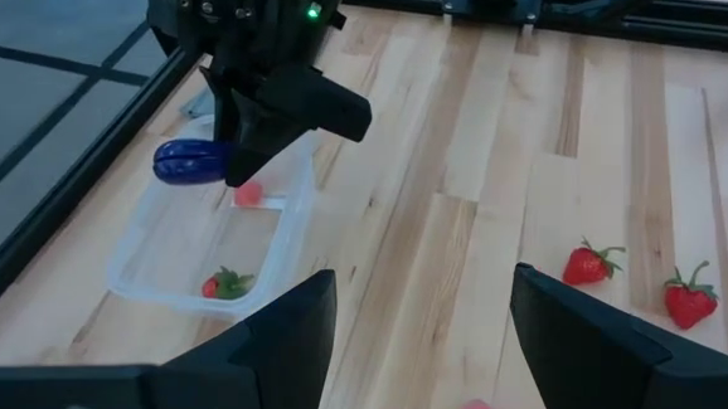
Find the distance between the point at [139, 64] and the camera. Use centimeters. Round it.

204 cm.

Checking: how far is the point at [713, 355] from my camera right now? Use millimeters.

58 mm.

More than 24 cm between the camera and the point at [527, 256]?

Yes.

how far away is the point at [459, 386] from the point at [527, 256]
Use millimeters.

131 mm.

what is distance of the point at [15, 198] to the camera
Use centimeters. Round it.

163 cm.

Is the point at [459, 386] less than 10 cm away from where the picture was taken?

No.

